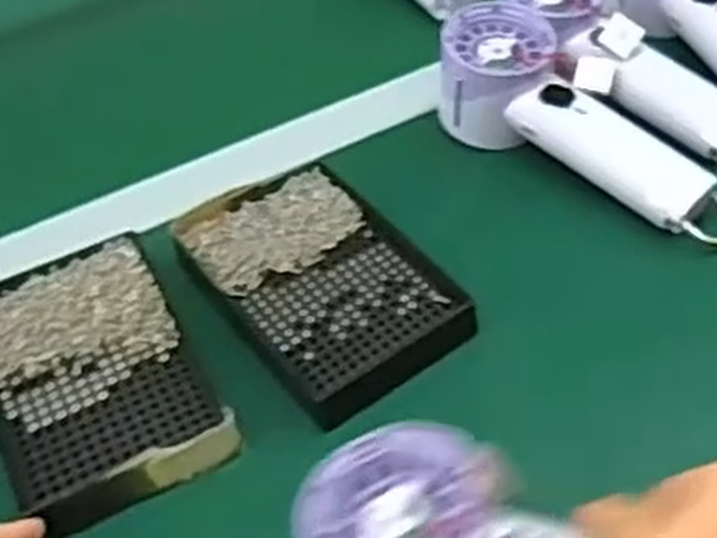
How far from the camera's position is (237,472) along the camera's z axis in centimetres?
47.5

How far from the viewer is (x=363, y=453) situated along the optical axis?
0.406 meters

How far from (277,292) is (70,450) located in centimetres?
11.5

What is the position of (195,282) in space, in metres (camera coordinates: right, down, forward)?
(-0.076, 0.006, 0.532)

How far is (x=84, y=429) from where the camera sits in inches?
19.27

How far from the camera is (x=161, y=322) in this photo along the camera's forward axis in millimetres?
520

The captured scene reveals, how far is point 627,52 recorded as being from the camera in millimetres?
585

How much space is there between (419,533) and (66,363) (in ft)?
0.663

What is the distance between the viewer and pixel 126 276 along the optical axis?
21.21 inches

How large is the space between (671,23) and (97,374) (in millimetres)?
397

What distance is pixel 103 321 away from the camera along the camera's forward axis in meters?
0.522

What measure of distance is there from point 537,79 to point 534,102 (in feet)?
0.050

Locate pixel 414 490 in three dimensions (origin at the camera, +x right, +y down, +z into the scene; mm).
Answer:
(23, 83, 400)

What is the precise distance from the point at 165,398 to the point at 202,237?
91 mm

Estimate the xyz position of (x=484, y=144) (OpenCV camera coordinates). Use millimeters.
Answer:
(74, -73, 596)

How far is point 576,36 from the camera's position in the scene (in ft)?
1.956

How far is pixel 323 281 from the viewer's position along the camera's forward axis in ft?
1.731

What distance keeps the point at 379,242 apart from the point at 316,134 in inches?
6.28
